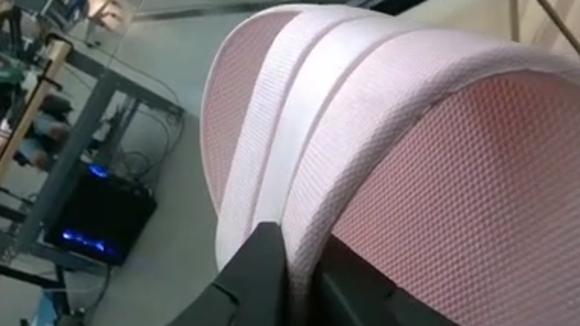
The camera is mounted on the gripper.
**Question:** Which of the spot at pixel (297, 267) and the spot at pixel (101, 9) is at the greater distance from the camera? Answer in a sentence.
**Answer:** The spot at pixel (101, 9) is deeper.

**Question:** Which of the spot at pixel (11, 32) and the spot at pixel (443, 215) is at the greater distance from the camera? Answer in a sentence.
**Answer:** The spot at pixel (11, 32) is deeper.

**Question:** Which of the spot at pixel (197, 188) and the spot at pixel (344, 267) is at the greater distance from the camera? Answer in a sentence.
**Answer:** The spot at pixel (197, 188) is deeper.

**Question:** Let me know the depth of the spot at pixel (309, 163). I need it in inches. Tell me briefly.
**Answer:** Somewhere near 3.8 inches.

